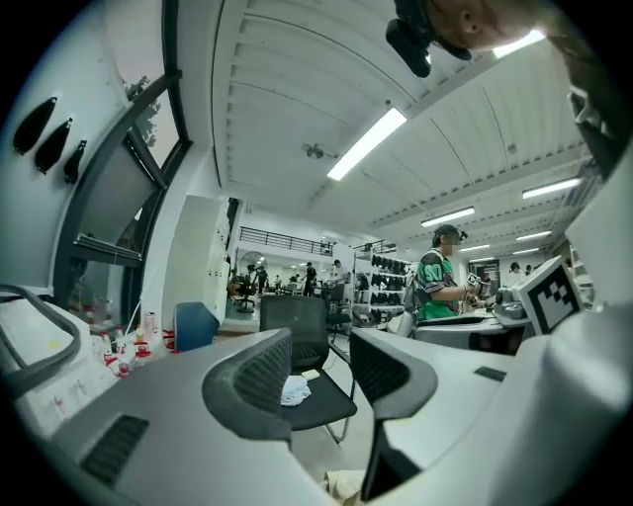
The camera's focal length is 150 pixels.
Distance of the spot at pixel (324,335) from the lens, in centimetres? About 99.7 centimetres
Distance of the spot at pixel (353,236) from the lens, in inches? About 184.6 inches
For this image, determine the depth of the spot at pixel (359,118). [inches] About 51.9 inches
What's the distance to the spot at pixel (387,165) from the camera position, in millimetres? About 2001 millimetres
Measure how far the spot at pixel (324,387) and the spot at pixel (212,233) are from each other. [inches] About 64.0 inches
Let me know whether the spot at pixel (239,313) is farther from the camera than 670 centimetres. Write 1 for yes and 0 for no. 0
